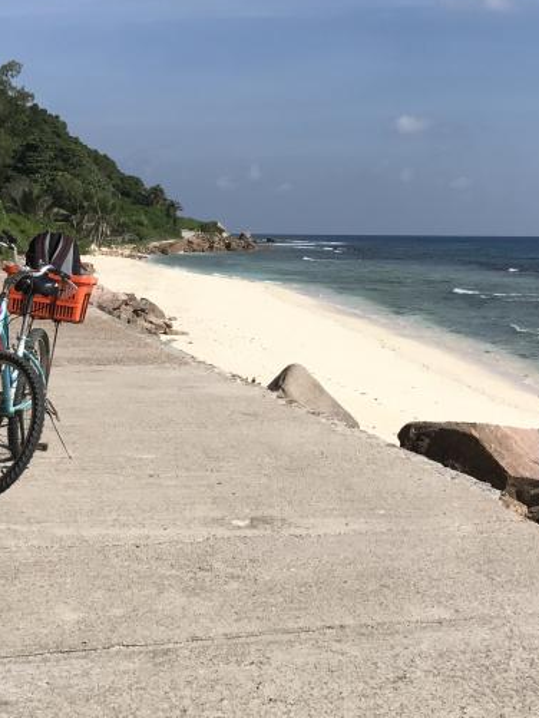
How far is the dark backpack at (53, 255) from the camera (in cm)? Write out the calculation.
Opposite edges: (24, 255), (80, 255)
Real size ~ 29.3 cm
Apparent size = 80 - 24 = 56 px
Focal length ~ 990 px
Depth = focal length * real size / apparent size = 990 * 29.3 / 56 = 518.0 cm
